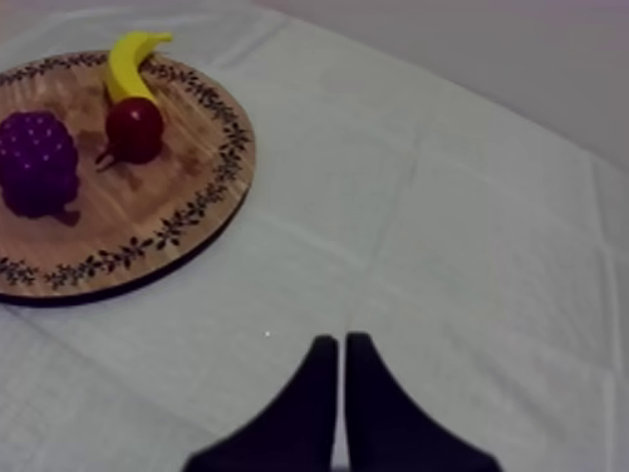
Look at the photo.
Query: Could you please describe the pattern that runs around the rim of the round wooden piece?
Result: A dark leafy vine pattern
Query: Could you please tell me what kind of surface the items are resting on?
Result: They are on a flat surface covered with a creased, pale cloth.
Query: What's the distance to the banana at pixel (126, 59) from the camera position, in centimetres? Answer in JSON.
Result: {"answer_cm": 41}
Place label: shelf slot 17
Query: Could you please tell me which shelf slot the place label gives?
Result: Shelf slot 17
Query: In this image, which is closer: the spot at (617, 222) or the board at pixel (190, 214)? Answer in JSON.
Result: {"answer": "board at pixel (190, 214)"}
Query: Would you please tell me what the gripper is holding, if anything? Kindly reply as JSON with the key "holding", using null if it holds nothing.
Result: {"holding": null}
